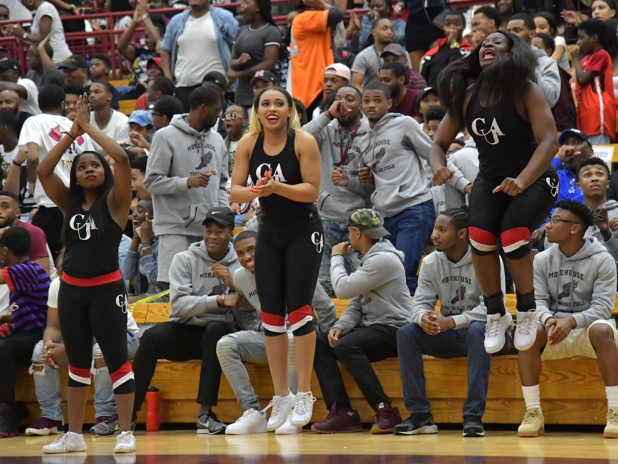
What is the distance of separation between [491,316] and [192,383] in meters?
3.58

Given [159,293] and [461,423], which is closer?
[461,423]

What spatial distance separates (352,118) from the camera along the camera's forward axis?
550 inches

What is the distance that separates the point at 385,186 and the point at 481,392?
3.19m

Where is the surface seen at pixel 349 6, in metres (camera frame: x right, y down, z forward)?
(0.59, -3.28, 25.98)

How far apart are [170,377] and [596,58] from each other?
21.6 ft

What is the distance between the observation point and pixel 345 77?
16952mm

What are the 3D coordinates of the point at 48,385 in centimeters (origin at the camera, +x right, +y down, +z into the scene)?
(-185, 109, 1265)

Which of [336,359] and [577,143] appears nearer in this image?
[336,359]

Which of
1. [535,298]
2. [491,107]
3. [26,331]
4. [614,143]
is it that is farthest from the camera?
[614,143]

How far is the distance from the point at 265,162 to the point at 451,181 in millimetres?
3667

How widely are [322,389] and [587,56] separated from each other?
24.4 ft

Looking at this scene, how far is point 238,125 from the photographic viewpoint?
17205 millimetres

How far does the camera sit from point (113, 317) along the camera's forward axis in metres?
10.0

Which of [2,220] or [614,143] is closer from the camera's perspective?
[2,220]

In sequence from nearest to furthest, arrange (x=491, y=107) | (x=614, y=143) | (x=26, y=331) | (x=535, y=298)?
1. (x=491, y=107)
2. (x=535, y=298)
3. (x=26, y=331)
4. (x=614, y=143)

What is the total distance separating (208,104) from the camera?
546 inches

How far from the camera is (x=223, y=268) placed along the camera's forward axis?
12439 millimetres

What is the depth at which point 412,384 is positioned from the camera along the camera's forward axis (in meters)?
10.9

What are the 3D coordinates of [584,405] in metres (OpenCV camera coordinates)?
(1.66, 1.05, 10.78)

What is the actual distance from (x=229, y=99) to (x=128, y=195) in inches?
455

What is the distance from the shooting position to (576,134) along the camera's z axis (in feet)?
47.4

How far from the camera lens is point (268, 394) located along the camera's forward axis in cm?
1218
